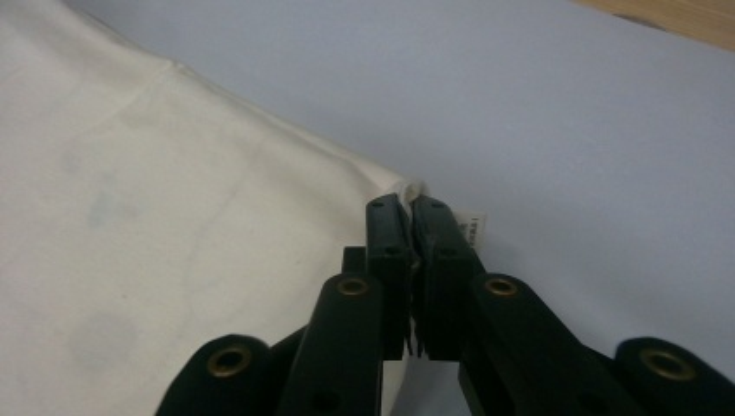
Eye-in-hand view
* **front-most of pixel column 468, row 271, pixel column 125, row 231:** Pixel column 468, row 271
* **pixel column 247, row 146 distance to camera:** 16.1 cm
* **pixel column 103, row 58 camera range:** 19.9 cm
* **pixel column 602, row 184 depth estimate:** 14.4 cm
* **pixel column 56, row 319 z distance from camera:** 13.1 cm
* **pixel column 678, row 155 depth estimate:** 14.8 cm
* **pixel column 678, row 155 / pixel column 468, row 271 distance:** 13.1 cm
